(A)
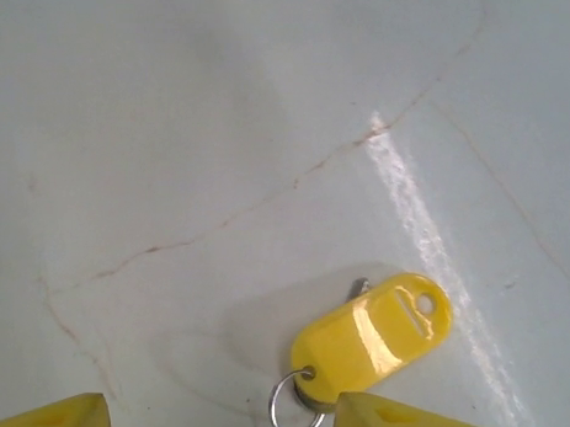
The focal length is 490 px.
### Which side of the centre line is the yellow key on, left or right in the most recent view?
right

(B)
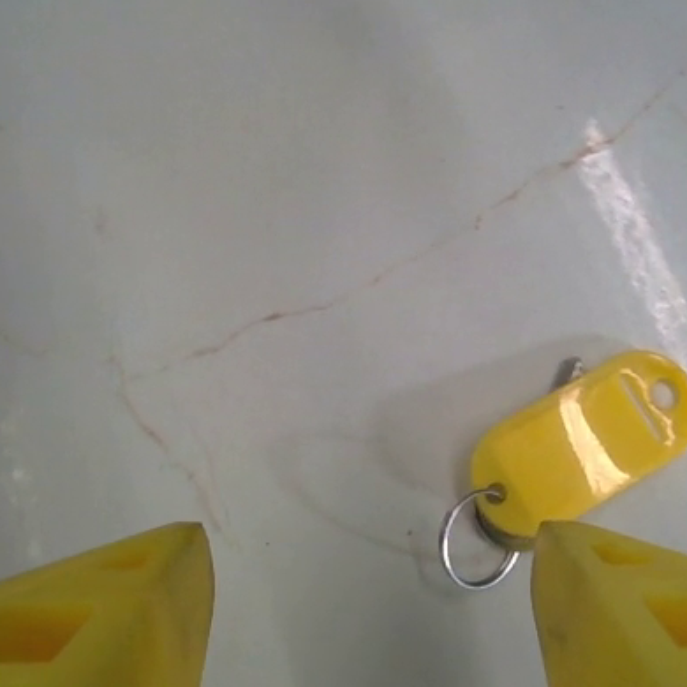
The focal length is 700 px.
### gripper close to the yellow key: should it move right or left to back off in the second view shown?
left

